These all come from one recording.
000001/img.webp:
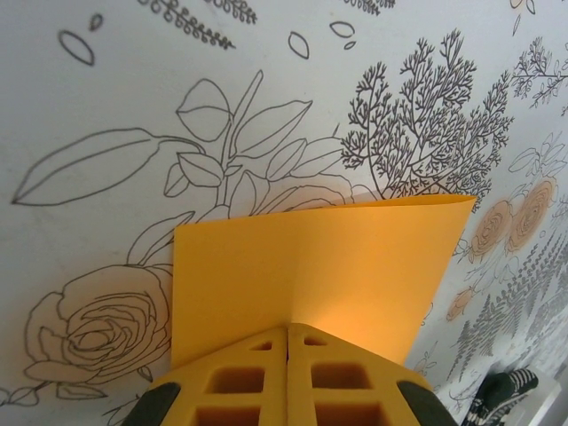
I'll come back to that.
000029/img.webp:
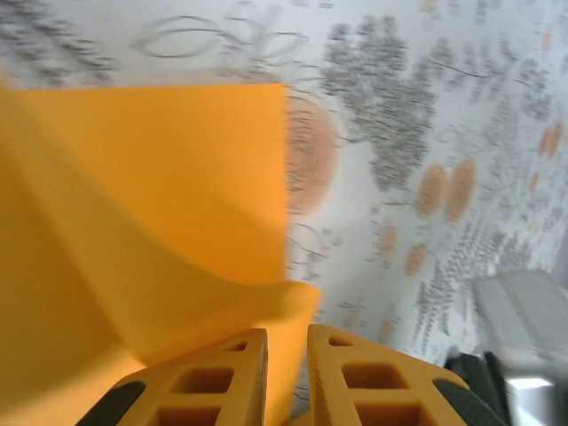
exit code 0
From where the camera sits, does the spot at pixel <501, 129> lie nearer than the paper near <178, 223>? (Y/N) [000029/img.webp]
N.
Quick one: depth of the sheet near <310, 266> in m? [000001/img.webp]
0.086
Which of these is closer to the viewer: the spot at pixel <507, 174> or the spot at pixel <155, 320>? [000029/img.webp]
spot at pixel <155, 320>
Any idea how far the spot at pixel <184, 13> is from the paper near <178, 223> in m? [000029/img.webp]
0.050
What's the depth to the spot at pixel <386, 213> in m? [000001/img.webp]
0.093
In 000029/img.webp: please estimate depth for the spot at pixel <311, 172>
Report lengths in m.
0.122
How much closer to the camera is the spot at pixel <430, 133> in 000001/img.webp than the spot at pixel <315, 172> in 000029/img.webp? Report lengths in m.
0.029
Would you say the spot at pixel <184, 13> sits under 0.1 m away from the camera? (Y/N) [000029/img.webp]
Y.
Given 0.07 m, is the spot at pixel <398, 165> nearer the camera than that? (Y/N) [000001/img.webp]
N.
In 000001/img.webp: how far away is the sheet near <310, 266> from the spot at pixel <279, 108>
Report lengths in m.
0.040
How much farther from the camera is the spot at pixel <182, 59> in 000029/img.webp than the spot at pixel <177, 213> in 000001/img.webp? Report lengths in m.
0.021
